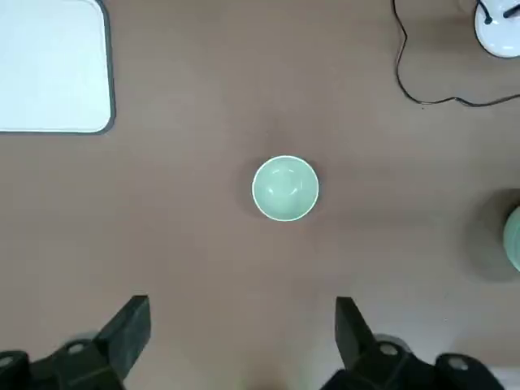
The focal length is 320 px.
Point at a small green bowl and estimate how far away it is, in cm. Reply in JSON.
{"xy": [286, 188], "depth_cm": 61.1}
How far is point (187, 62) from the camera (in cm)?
58.0
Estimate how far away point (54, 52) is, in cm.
57.0
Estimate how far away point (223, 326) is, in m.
0.681
